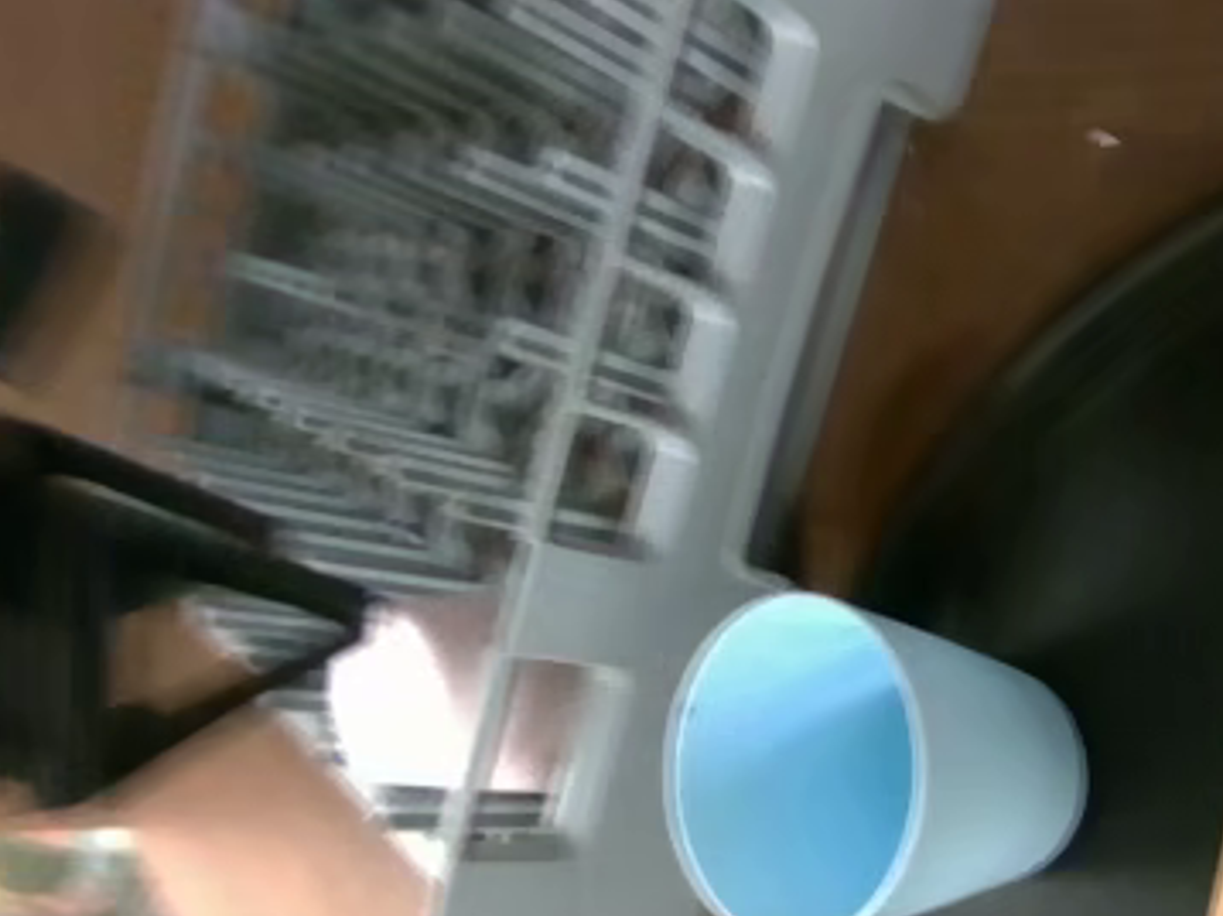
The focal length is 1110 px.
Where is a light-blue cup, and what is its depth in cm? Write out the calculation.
Pixel: (876, 753)
Edges: (672, 814), (1040, 687)
Size in the image = sqrt((1040 - 672)^2 + (814 - 687)^2) = 389 px
True size ≈ 9.4 cm
Depth = focal length * true size / size in the image = 1110 * 9.4 / 389 = 26.8 cm
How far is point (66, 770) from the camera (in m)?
0.22
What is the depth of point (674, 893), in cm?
37.1
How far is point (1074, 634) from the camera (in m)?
0.29
